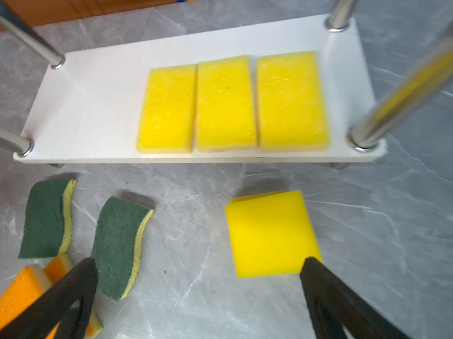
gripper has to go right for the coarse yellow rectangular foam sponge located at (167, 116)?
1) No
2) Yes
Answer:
1
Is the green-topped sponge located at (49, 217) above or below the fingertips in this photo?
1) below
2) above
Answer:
2
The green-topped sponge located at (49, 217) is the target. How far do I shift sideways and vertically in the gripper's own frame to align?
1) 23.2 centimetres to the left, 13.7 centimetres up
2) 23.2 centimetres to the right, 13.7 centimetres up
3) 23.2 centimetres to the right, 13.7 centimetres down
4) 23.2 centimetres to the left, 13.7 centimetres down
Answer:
4
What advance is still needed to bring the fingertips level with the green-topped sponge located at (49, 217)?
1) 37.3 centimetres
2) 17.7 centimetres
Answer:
2
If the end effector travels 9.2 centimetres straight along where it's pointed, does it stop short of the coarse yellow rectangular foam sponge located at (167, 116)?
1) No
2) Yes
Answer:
2
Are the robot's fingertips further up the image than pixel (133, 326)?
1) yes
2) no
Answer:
1
